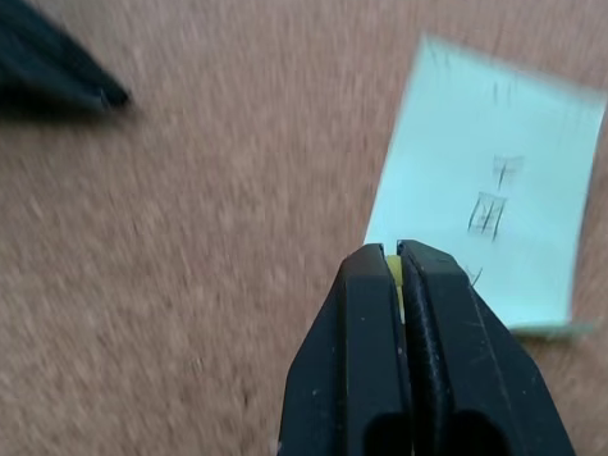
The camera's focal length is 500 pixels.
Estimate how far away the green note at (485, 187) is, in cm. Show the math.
True size ~ 5.4 cm
Opposite edges: (387, 158), (581, 216)
Size in pixels = sqrt((581 - 387)**2 + (216 - 158)**2) = 202 px
Distance from the camera = focal length * true size / size in pixels = 500 * 5.4 / 202 = 13.4 cm
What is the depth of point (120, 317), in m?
0.107
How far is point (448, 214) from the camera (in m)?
0.129
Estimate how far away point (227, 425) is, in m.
0.097
